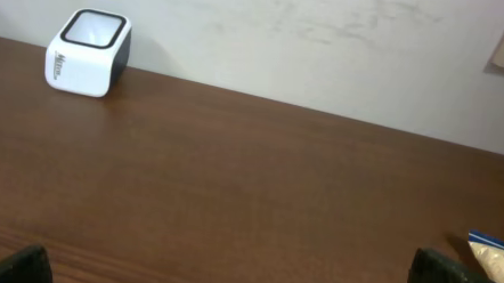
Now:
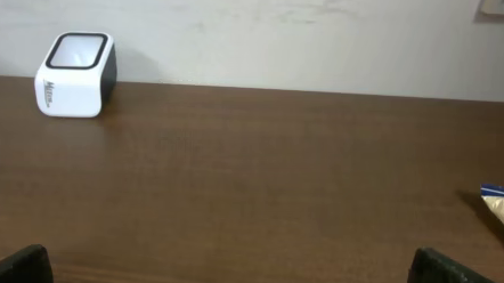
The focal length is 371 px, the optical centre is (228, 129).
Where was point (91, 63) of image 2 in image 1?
[106, 43]
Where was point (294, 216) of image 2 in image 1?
[286, 230]
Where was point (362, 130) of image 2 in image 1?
[360, 157]
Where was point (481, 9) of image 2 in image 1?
[493, 61]
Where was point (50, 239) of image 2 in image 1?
[39, 211]
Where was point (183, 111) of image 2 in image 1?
[188, 107]
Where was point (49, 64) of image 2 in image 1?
[64, 37]
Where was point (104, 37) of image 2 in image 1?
[122, 19]
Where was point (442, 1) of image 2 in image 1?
[458, 46]
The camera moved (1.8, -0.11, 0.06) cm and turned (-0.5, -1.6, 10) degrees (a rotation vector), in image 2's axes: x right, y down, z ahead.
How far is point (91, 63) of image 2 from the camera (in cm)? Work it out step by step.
In image 1: (106, 43)
Lens distortion: small
With the camera's turn undone = (106, 43) rotated by (0.5, 1.6, -10) degrees = (104, 62)
Shift in x = 104 - 91 = 13 px
Pixels from centre = 104 - 228 = -124 px
Depth = (focal length * move right - pixels from centre * move ahead) / shift = (371 * 1.8 - (-124) * 0.06) / 13 = (667.8 - (-7.44)) / 13 = 675.24 / 13 = 51.9 cm
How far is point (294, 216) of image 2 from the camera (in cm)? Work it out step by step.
In image 1: (286, 230)
Lens distortion: small
With the camera's turn undone = (286, 230) rotated by (0.5, 1.6, -10) degrees = (313, 215)
Shift in x = 313 - 294 = 19 px
Pixels from centre = 313 - 228 = 85 px
Depth = (focal length * move right - pixels from centre * move ahead) / shift = (371 * 1.8 - 85 * 0.06) / 19 = (667.8 - 5.1) / 19 = 662.7 / 19 = 34.9 cm
